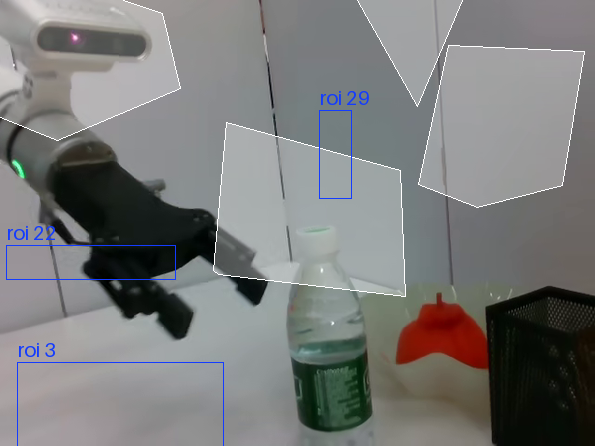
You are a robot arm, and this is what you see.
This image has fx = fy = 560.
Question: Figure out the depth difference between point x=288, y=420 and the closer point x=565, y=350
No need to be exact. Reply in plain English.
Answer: Point x=288, y=420 sits 6 inches further back.

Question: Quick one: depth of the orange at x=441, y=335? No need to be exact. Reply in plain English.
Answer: About 21 inches from the camera.

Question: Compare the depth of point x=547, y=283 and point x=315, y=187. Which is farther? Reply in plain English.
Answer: Point x=315, y=187, I'd say.

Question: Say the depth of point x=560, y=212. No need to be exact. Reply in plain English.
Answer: I'd say 23 inches.

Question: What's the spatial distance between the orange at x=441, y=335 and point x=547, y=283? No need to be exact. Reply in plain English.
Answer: Around 7 inches, point to point.

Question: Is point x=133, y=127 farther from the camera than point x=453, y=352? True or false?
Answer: true

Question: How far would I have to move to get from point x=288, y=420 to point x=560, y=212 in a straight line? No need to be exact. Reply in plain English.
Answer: approx 14 inches

